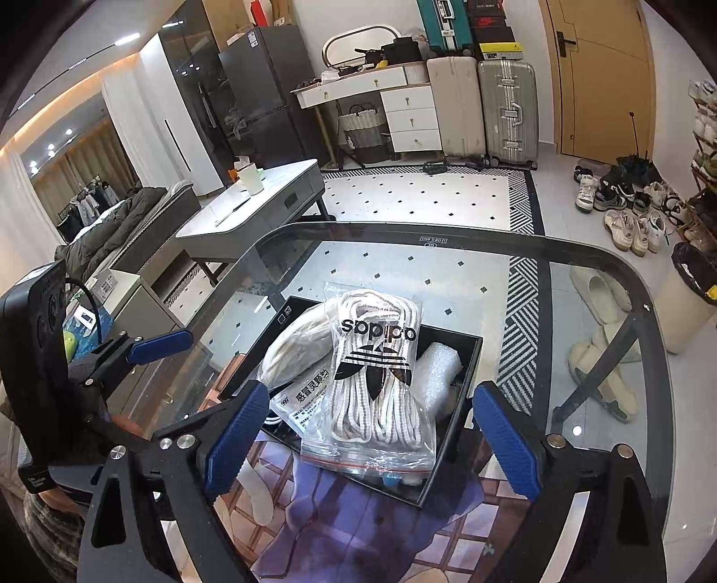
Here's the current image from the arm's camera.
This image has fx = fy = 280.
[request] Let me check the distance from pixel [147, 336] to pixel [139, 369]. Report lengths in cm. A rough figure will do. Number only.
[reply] 10
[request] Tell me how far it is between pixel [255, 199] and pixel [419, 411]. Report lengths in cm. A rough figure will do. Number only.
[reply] 109
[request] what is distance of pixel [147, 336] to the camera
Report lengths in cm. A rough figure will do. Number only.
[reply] 57
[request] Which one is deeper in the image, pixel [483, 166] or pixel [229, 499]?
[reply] pixel [483, 166]
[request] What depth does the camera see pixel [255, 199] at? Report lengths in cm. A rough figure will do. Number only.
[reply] 98
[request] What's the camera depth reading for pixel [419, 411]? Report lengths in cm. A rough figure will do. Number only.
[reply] 16
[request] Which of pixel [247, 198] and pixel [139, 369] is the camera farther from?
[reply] pixel [247, 198]
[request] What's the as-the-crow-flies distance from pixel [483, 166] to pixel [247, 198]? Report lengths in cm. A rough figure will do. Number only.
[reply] 140
